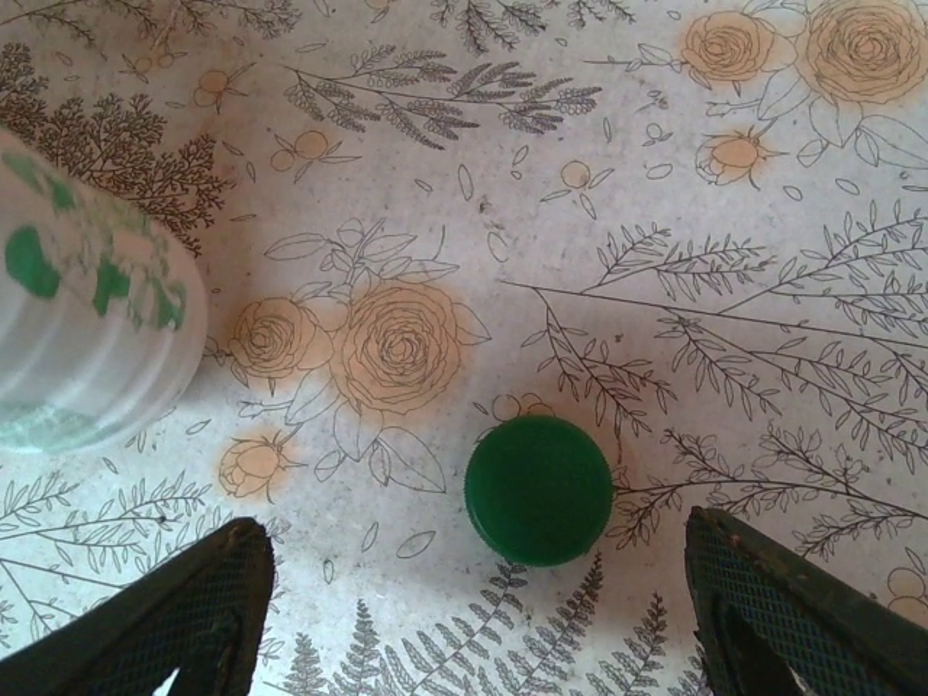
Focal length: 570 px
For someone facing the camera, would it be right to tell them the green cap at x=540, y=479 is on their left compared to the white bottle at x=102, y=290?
Yes
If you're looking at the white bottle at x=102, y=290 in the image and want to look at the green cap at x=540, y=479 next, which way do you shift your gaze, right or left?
Right
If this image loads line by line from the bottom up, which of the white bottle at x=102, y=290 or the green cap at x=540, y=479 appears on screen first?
The green cap
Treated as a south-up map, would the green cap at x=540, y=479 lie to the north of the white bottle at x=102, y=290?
Yes
